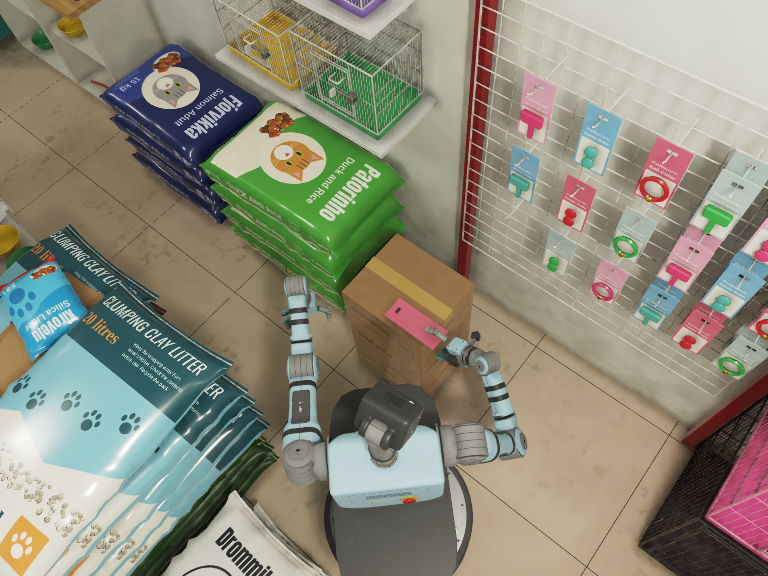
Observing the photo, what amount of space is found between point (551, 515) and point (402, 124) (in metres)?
1.496

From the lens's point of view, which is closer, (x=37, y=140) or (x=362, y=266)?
(x=362, y=266)

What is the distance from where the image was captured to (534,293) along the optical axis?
2.507m

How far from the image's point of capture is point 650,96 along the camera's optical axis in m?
1.484

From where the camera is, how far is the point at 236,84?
2.927 meters

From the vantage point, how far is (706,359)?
6.815 ft

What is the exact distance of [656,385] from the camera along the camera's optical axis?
2.402m

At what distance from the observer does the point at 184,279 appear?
293.7cm

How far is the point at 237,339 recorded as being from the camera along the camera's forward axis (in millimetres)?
2773

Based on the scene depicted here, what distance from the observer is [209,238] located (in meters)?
3.037

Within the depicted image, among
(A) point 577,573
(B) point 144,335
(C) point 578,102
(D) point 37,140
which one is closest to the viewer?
(C) point 578,102

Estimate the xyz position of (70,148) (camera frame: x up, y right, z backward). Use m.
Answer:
(0.734, -1.649, -3.370)

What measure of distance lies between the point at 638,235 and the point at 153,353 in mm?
1274

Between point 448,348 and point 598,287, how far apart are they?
475mm

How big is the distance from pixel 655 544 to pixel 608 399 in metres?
0.544

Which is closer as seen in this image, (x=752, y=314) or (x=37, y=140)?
(x=752, y=314)

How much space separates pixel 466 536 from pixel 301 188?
1.348 meters

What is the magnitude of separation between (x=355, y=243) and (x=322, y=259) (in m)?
0.149

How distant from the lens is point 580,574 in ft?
7.377

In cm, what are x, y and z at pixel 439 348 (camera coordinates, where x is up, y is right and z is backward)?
(-21.3, 19.5, -225.3)

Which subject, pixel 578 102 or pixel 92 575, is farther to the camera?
pixel 92 575

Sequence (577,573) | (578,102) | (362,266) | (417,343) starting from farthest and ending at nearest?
(362,266) → (577,573) → (417,343) → (578,102)

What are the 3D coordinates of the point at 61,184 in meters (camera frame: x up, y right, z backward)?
(0.526, -1.639, -3.256)
